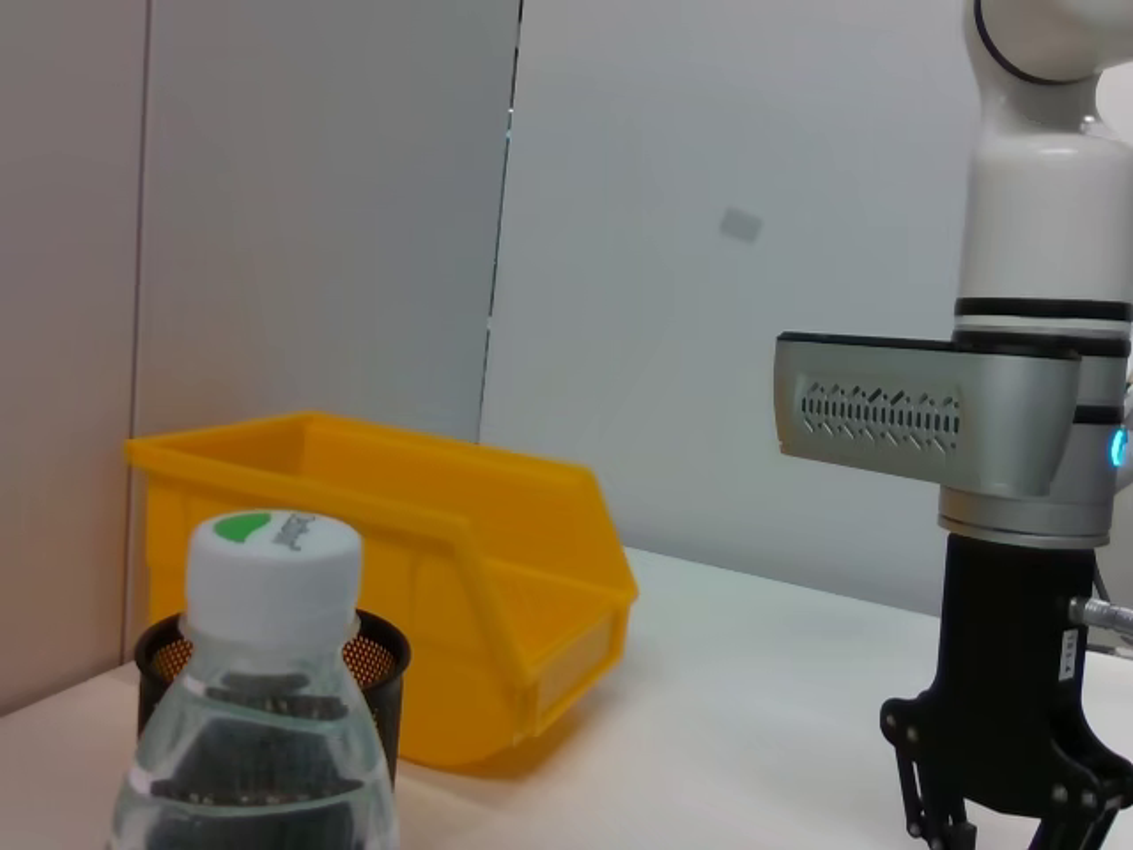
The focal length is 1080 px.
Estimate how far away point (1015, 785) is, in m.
0.368
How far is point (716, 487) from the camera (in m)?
0.868
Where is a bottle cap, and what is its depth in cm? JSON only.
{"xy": [273, 574], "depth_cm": 19.4}
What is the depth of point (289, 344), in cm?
65.2
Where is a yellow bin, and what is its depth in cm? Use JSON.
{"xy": [540, 610], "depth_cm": 56.8}
